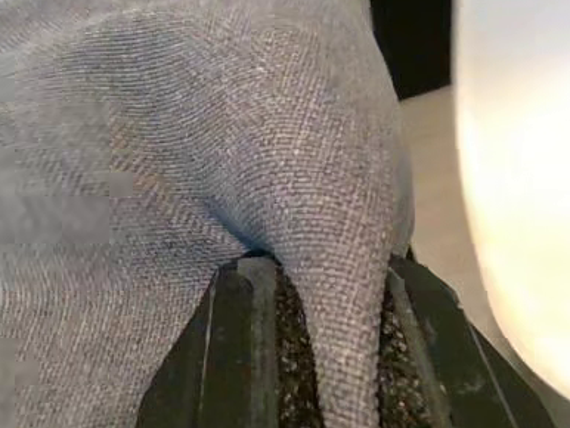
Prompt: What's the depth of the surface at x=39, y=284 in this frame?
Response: about 10.1 cm

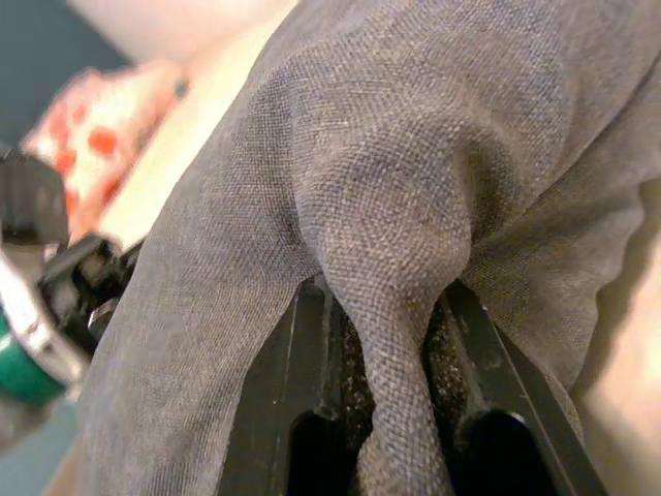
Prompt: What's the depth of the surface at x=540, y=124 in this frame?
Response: about 8.1 cm

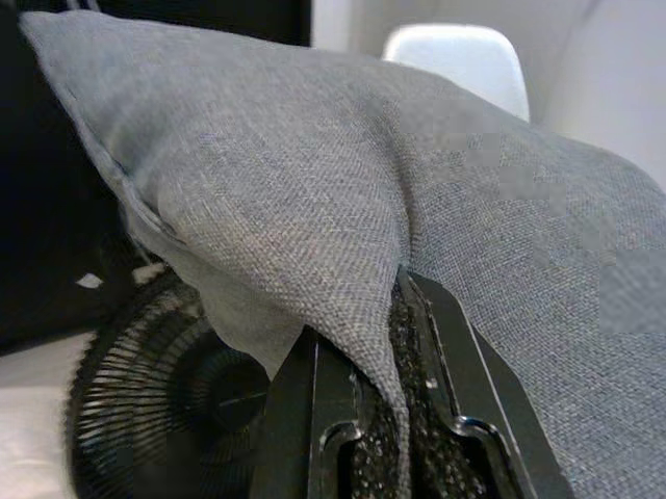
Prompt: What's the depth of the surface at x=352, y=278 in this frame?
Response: about 7.5 cm

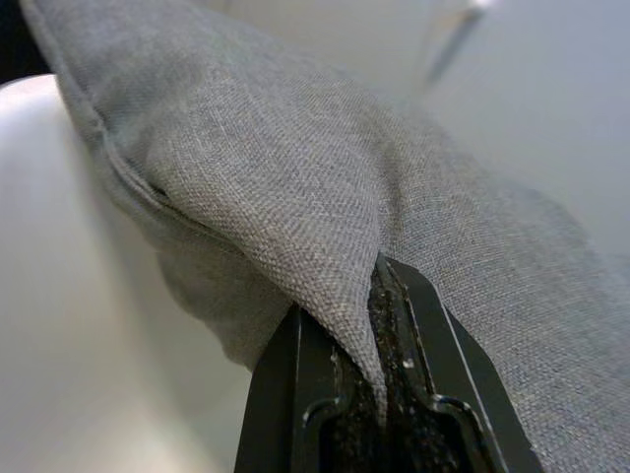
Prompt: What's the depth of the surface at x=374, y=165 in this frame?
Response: about 12.3 cm

